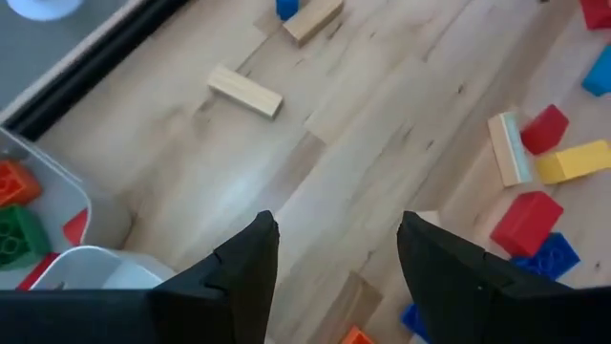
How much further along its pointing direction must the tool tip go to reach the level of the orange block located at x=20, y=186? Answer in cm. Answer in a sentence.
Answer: The approach depth from the fingertips to the orange block located at x=20, y=186 is about 15.3 cm.
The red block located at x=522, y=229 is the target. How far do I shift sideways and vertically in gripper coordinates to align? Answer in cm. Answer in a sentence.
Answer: In gripper coordinates, pointing the fingers straight at the red block located at x=522, y=229 calls for a shift of 19.2 cm right and 9.3 cm down.
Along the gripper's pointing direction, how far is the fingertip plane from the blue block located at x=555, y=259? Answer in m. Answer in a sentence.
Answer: Moving straight along its axis, the tool tip reaches the level of the blue block located at x=555, y=259 after 0.155 m.
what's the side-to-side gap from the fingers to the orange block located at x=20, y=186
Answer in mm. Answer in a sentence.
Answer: Lining my fingers up with the orange block located at x=20, y=186 takes a sideways move of 265 mm left.
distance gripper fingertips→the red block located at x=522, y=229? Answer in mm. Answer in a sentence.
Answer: The gap between the jaw tips and the red block located at x=522, y=229 is about 266 mm.
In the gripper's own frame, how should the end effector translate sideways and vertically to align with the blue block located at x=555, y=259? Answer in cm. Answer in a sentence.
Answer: To center the blue block located at x=555, y=259 on the tool axis, the gripper moves 22.8 cm right and 12.3 cm down.
